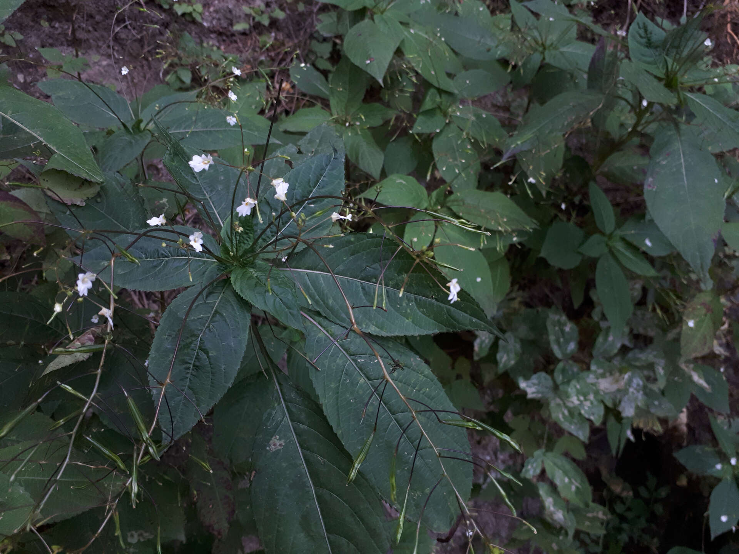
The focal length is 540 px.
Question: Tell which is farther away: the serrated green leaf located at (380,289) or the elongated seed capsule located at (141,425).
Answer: serrated green leaf

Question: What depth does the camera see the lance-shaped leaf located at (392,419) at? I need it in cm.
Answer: 26

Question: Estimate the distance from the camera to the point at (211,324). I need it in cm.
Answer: 25

